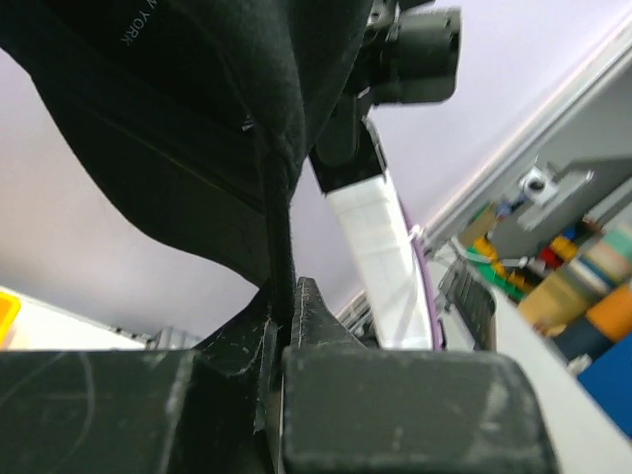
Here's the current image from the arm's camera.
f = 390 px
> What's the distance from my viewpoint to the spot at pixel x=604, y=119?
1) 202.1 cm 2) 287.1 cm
2)
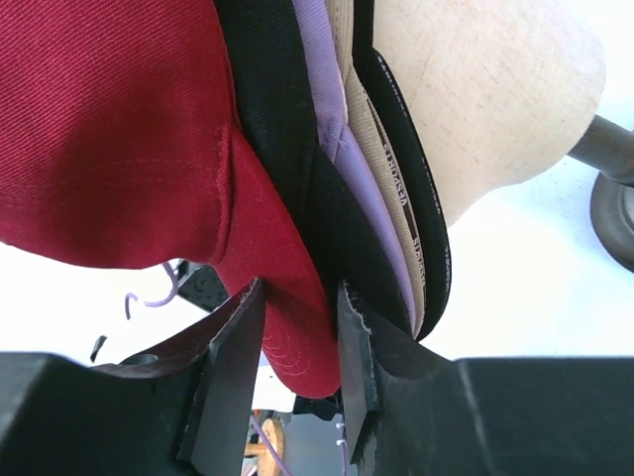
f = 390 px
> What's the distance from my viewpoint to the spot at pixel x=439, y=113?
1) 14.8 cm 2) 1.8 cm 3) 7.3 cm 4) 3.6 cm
1)
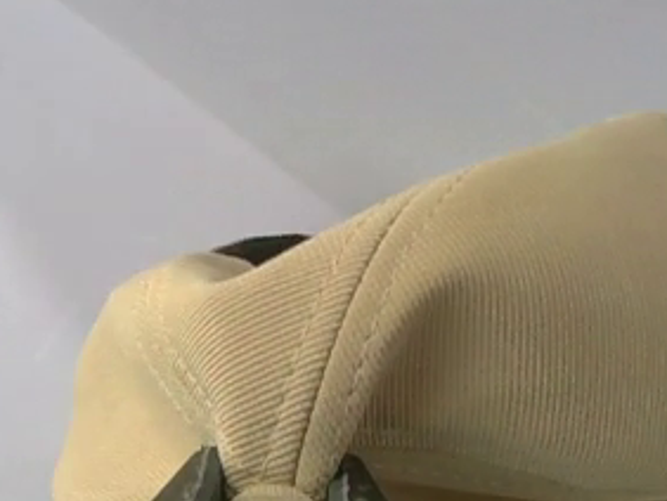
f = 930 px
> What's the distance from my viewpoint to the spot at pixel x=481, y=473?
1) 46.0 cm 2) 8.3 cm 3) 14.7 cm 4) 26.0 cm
3)
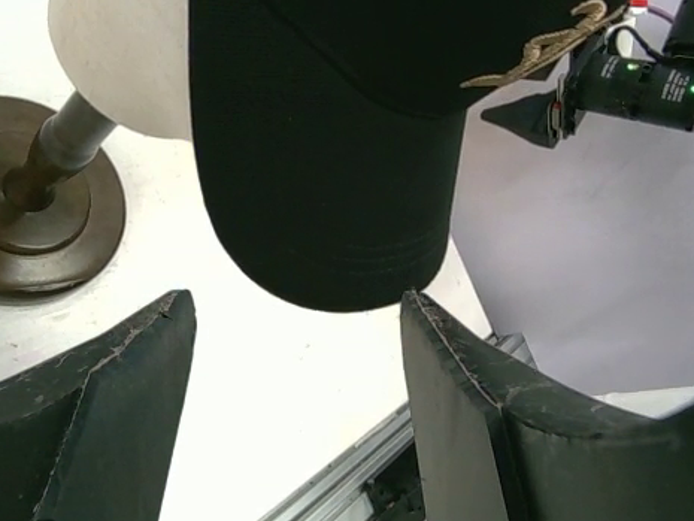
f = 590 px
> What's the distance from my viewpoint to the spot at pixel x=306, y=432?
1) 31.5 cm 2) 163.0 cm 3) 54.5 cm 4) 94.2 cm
3)
